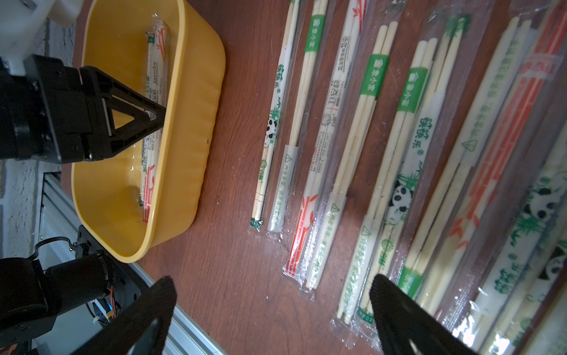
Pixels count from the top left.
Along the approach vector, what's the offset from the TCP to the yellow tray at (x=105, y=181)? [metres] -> 0.167 m
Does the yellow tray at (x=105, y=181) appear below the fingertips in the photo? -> no
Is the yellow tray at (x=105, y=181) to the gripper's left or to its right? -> left
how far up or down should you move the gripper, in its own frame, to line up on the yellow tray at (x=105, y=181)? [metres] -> down 0.036 m
